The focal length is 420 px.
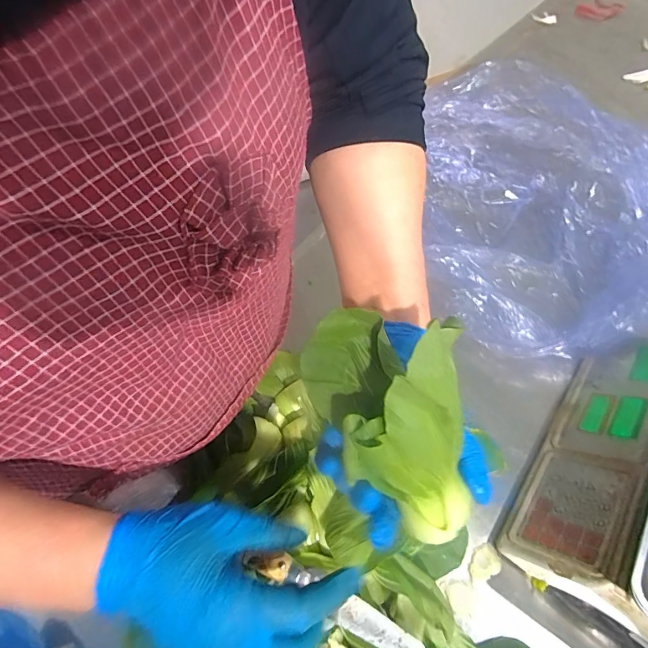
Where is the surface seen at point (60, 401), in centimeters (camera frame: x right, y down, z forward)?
(-13.3, 3.9, 21.5)

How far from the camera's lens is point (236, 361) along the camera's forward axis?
33.1 cm

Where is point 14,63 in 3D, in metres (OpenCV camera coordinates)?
(-0.090, -0.076, 0.123)

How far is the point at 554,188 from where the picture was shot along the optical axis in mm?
734

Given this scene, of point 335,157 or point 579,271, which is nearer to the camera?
point 335,157

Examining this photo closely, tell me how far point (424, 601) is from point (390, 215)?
1.037 feet

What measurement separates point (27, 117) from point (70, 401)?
14.1cm

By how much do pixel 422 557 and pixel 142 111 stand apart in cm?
43.1

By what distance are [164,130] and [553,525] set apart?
0.471 metres

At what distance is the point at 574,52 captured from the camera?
1.126m

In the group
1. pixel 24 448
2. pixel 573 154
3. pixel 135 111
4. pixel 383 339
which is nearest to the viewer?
pixel 135 111

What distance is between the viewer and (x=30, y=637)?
14.54 inches

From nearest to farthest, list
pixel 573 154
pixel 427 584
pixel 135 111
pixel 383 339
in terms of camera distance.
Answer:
pixel 135 111 → pixel 383 339 → pixel 427 584 → pixel 573 154

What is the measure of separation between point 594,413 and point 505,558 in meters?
0.196

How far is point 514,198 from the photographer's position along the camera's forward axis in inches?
28.13

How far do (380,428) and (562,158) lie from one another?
0.719 metres

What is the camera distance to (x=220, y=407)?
337 mm

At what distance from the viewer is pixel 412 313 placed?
12.47 inches

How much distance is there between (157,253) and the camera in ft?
0.633

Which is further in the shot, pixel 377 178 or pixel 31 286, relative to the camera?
pixel 377 178

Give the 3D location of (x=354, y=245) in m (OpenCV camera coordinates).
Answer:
(0.024, -0.061, 0.326)

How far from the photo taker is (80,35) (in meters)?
0.131

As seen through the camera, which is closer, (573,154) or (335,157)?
(335,157)
